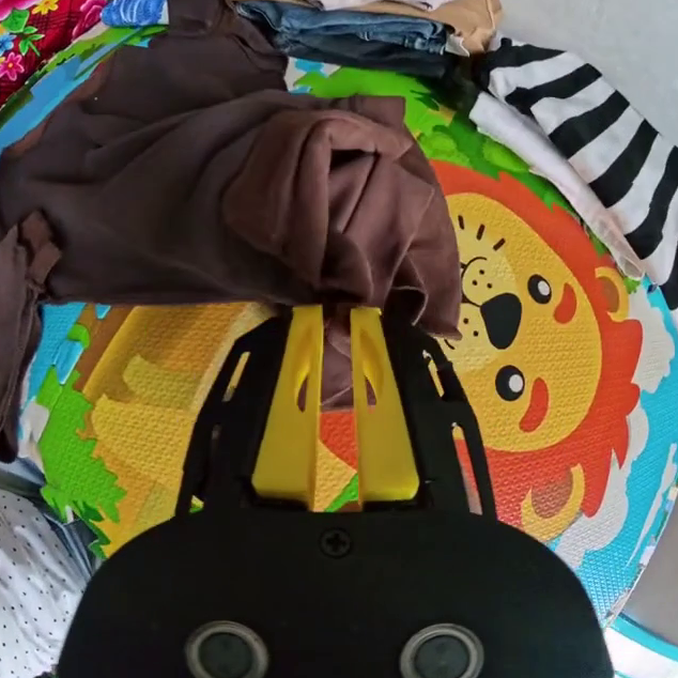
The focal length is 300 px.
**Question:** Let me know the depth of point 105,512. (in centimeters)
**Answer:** Approx. 21.8 centimeters

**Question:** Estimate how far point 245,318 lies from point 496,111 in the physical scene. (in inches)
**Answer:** Approx. 15.0 inches

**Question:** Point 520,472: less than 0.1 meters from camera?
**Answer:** No

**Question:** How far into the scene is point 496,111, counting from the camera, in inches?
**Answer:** Approx. 10.8 inches

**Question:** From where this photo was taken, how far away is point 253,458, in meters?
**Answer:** Approx. 0.067 meters

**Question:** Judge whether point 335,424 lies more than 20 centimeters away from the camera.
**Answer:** Yes

